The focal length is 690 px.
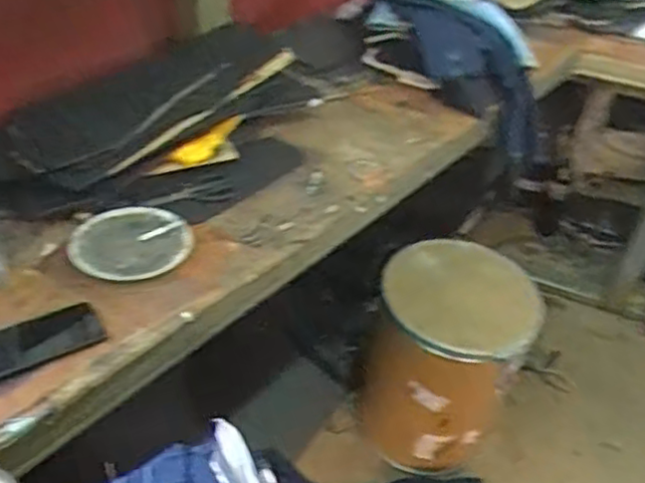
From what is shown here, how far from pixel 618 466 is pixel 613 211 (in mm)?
1094

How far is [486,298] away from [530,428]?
0.605 m

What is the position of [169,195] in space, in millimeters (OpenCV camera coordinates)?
(-252, -75, 1133)

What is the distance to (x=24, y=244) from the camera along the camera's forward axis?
1.014 meters

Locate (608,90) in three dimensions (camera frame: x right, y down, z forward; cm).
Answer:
(99.4, -52.6, 239.8)

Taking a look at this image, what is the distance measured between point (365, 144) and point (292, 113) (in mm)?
160

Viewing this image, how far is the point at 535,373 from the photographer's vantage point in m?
2.026

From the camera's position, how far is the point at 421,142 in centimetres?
136.5

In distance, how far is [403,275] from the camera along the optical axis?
1.543 m

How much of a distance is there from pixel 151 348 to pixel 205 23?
78.2 cm

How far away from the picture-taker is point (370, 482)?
168.5cm

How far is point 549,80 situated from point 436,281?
71.4 cm

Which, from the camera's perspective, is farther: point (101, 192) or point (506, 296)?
point (506, 296)

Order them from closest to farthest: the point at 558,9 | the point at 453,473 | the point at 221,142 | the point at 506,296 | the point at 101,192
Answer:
the point at 101,192
the point at 221,142
the point at 506,296
the point at 453,473
the point at 558,9

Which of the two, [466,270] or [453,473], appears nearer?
[466,270]

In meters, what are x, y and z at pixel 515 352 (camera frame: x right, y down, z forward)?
(0.405, 0.232, 1.452)

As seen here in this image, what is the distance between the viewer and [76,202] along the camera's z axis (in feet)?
3.491

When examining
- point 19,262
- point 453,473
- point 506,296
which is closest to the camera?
point 19,262

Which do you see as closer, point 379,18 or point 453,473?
point 379,18

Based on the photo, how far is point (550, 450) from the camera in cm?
184.2

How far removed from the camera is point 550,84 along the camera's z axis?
6.180 ft

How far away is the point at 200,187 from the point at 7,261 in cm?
32.5

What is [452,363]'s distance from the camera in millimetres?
1483
